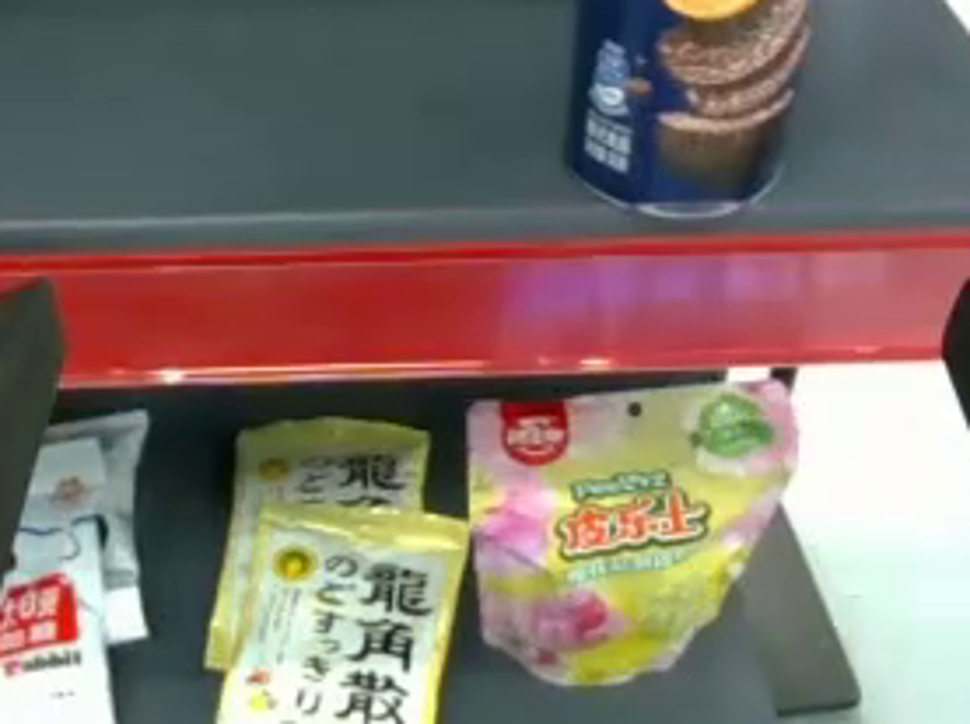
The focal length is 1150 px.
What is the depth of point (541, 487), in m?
0.593
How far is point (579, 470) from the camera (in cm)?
59.1
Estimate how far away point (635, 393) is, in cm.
58.1
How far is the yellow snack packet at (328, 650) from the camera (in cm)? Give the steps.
True size: about 12.0 cm
Endpoints: (247, 637), (444, 669)
Apparent size = sqrt((444 - 247)^2 + (669 - 637)^2) = 200 px
Distance from the camera = focal length * true size / apparent size = 1150 * 12.0 / 200 = 69.0 cm
